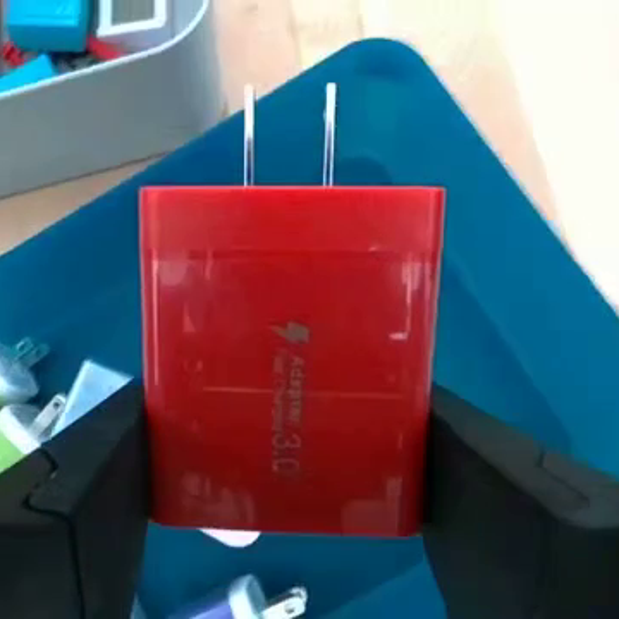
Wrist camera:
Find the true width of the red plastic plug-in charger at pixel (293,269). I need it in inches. 1.7 inches
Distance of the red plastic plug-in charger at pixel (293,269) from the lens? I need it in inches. 3.1 inches
